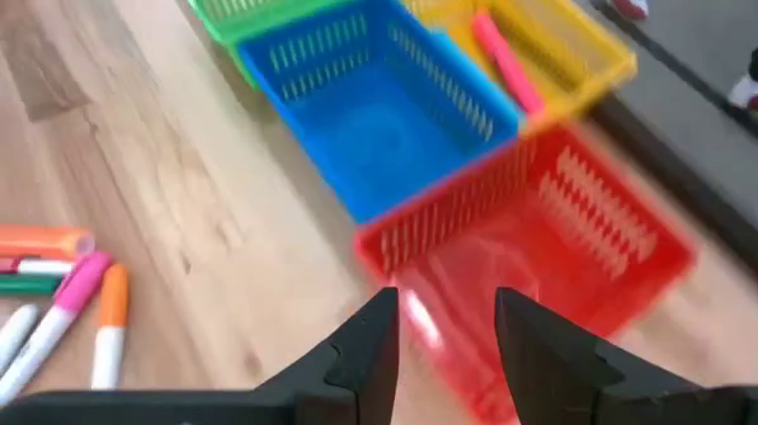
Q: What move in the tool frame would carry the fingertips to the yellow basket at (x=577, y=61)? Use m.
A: 0.117 right, then 0.067 up, then 0.241 forward
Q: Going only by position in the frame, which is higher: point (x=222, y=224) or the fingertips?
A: Point (x=222, y=224)
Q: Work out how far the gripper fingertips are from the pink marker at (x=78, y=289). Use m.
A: 0.233
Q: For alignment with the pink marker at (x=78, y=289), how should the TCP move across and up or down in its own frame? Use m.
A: 0.198 left, then 0.057 down
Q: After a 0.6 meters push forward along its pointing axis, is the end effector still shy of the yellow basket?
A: Nope
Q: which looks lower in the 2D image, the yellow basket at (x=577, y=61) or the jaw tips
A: The jaw tips
